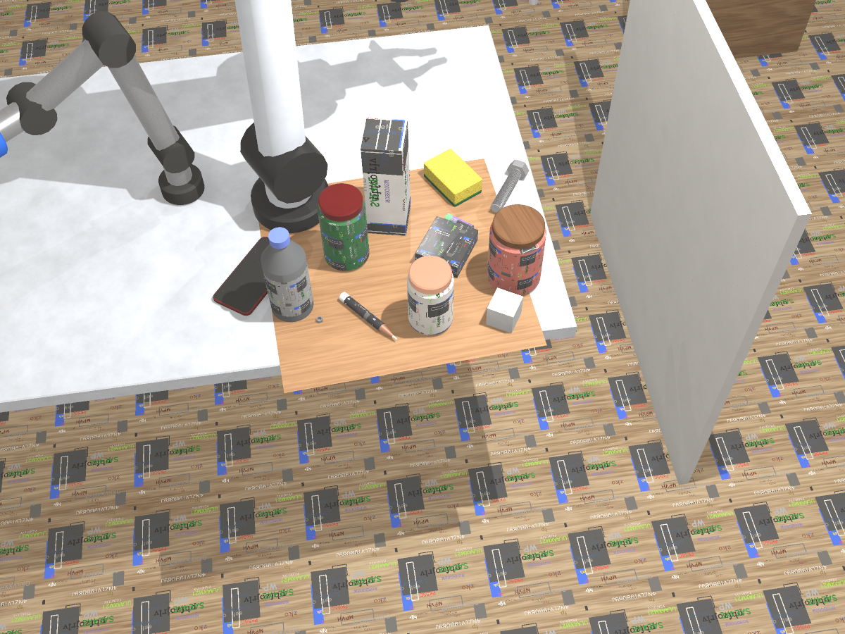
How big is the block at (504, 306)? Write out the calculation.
True span ≈ 5.7 cm
Endpoints: (498, 327), (510, 292)
Span in the image = √((510 - 498)² + (327 - 292)²) = 37 px
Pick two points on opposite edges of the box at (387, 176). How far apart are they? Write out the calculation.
True span ≈ 7.1 cm
Endpoints: (363, 177), (409, 176)
Span in the image = √((409 - 363)² + (177 - 176)²) = 46 px
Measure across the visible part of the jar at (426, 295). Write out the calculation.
True span ≈ 6.6 cm
Endpoints: (408, 295), (453, 295)
Span in the image = 453 - 408 = 45 px
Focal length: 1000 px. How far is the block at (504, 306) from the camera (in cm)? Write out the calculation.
Depth = focal length × true span / span in the image = 1000 × 5.7 / 37 = 154.1 cm
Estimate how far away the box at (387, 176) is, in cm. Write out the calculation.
Depth = focal length × true span / span in the image = 1000 × 7.1 / 46 = 154.3 cm
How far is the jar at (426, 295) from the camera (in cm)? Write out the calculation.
Depth = focal length × true span / span in the image = 1000 × 6.6 / 45 = 146.7 cm
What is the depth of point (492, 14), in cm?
297.6
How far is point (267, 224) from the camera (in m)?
1.665
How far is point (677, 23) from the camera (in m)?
1.759
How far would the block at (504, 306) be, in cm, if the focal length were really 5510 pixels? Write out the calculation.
Depth = focal length × true span / span in the image = 5510 × 5.7 / 37 = 848.8 cm
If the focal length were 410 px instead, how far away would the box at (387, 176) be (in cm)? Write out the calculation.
Depth = focal length × true span / span in the image = 410 × 7.1 / 46 = 63.3 cm
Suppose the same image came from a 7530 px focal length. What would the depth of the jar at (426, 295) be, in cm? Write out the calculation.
Depth = focal length × true span / span in the image = 7530 × 6.6 / 45 = 1104.4 cm
